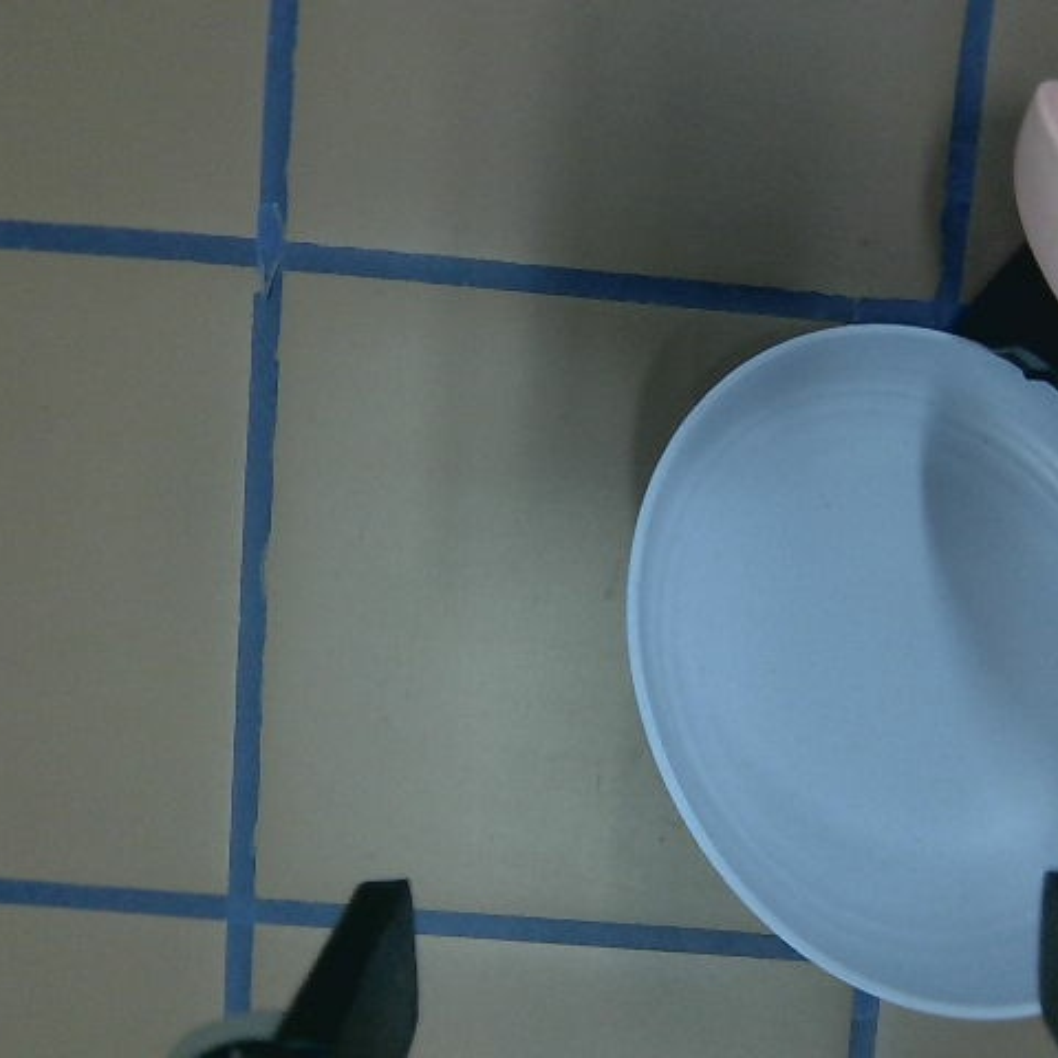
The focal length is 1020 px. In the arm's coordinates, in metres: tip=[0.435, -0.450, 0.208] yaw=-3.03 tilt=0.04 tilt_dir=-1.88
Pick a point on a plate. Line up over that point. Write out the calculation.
Plate: at (931, 660)
Spot straight below the gripper: (678, 691)
Gap right in the picture: about 0.086 m
Gap up in the picture: about 0.000 m
Picture right, in the arm's axes = (cos(yaw), sin(yaw)) = (cos(-3.03), sin(-3.03)) = (-0.994, -0.111)
Picture up, in the arm's axes = (-sin(yaw), cos(yaw)) = (0.111, -0.994)
Move = gap right * picture right + gap up * picture up = 0.086 * (-0.994, -0.111) + 0.000 * (0.111, -0.994) = (-0.085, -0.010) m
Goal = tip + move = (0.435, -0.450) + (-0.085, -0.010) = (0.350, -0.460) m
Distance to move = sqrt((-0.085)^2 + (-0.010)^2) = 0.086 m
Already lined up (within 0.02 m)? 0.086 >= 0.02, so no
